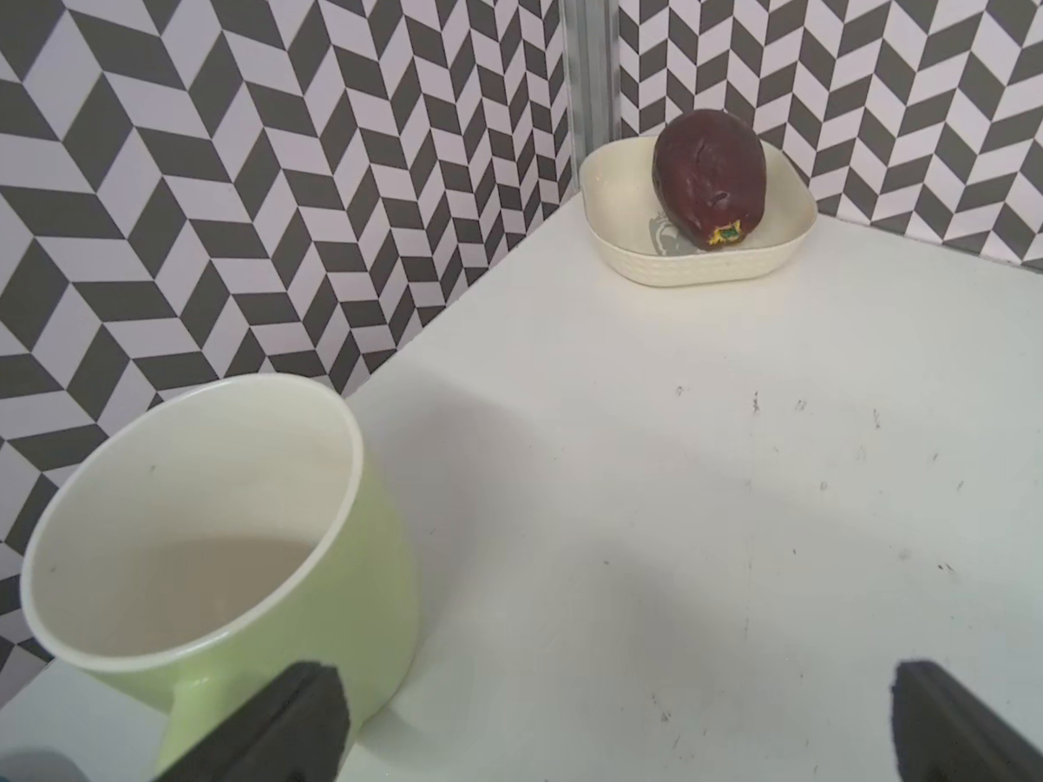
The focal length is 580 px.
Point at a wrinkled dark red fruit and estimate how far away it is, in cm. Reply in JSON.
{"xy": [709, 175], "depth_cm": 38.8}
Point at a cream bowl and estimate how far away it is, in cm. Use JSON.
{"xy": [609, 210], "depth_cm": 44.5}
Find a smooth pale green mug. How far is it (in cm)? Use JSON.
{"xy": [331, 601], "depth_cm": 15.1}
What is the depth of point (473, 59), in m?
0.429
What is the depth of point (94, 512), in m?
0.173
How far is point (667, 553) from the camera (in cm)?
25.6
